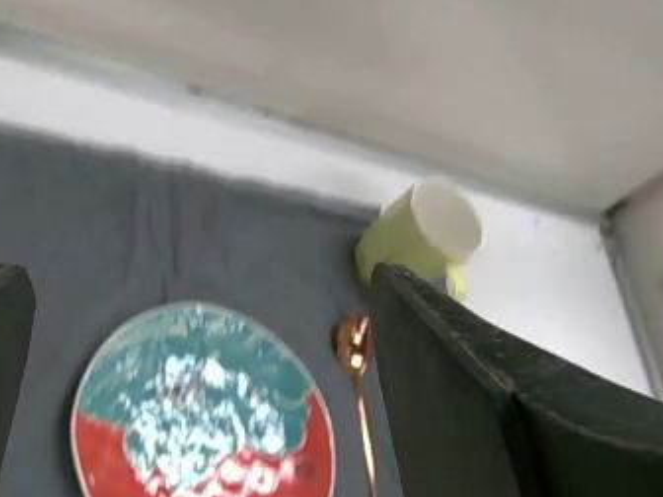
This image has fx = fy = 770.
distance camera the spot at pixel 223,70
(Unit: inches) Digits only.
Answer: 30.3
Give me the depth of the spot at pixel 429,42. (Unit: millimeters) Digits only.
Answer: 779
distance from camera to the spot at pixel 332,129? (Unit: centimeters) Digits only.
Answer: 86.5
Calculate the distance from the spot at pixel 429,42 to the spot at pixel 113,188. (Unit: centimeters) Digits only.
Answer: 34.8
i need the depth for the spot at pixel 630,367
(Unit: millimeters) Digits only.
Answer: 950
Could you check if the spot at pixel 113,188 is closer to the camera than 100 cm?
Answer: Yes
